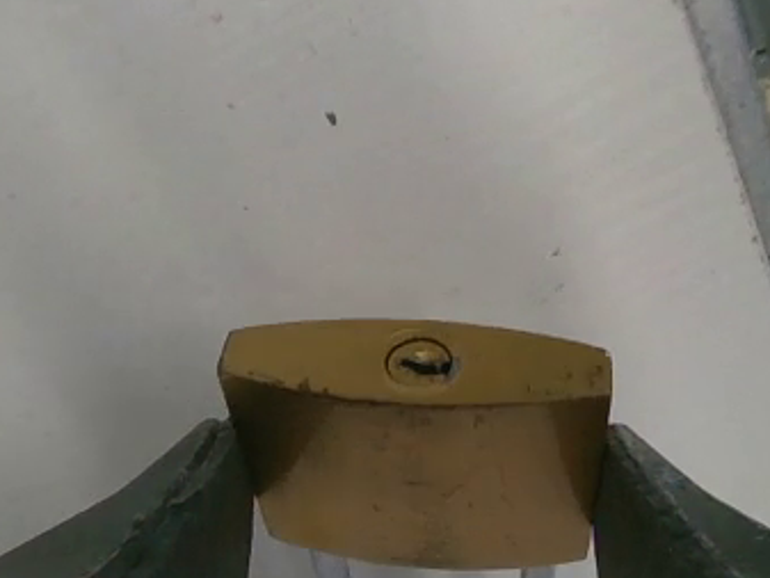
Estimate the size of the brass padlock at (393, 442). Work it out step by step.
Physical size ≈ 5.2 cm
Edges: (240, 437), (601, 451)
Size in the image = sqrt((601 - 240)^2 + (451 - 437)^2) = 361 px
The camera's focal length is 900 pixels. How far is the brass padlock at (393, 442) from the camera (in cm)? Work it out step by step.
Depth = focal length * physical size / size in the image = 900 * 5.2 / 361 = 13.0 cm
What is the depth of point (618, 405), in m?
0.20
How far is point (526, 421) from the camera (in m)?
0.12
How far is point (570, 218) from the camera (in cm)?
18.2
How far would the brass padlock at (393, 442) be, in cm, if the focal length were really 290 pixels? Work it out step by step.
Depth = focal length * physical size / size in the image = 290 * 5.2 / 361 = 4.2 cm
